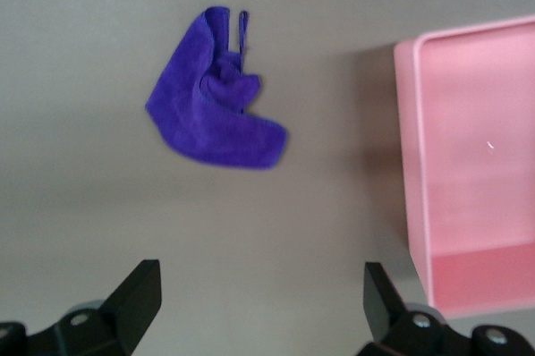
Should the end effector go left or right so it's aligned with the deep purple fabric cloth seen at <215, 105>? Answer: left
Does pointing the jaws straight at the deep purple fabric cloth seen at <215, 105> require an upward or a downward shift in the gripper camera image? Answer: up
